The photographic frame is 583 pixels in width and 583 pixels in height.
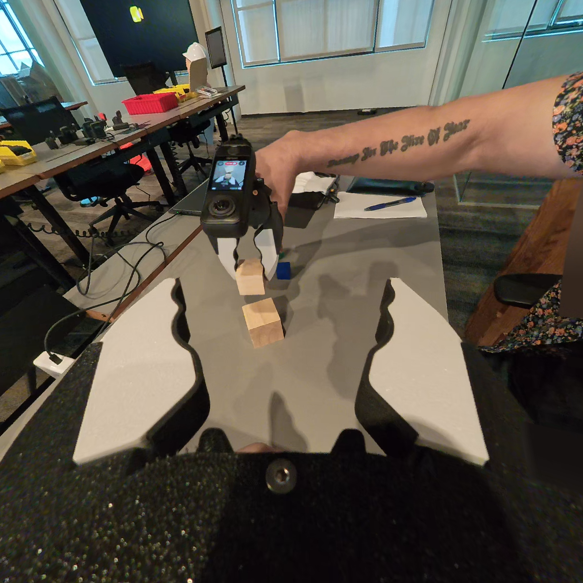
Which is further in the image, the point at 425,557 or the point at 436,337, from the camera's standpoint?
the point at 436,337

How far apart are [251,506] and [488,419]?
57 mm

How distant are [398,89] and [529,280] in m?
5.107

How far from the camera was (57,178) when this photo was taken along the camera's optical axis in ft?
5.122

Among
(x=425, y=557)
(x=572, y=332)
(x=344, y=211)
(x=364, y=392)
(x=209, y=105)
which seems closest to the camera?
(x=425, y=557)

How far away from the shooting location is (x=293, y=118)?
187.62 inches

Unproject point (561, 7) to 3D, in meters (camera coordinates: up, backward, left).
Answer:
(3.371, -3.232, -3.193)

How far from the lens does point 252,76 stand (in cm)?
466.7

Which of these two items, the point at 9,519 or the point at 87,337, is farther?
the point at 87,337

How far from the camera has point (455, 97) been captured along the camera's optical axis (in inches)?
153.64

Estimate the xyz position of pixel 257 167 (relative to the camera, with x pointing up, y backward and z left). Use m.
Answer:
(0.156, -0.331, 0.043)

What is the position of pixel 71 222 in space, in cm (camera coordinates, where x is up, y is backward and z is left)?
(71.8, -264.7, 226.8)

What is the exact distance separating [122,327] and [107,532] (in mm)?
61

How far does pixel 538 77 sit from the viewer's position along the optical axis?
362.7 cm

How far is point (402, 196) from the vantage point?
721mm

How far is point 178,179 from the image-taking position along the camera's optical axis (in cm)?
264.4

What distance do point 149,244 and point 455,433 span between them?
759 millimetres

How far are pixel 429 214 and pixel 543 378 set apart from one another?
16.62 inches

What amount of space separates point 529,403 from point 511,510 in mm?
434

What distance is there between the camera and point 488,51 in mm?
3523

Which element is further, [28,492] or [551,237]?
[551,237]

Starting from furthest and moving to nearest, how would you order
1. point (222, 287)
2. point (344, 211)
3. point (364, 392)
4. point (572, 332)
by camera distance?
1. point (344, 211)
2. point (222, 287)
3. point (572, 332)
4. point (364, 392)

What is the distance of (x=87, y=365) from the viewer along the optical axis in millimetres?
74
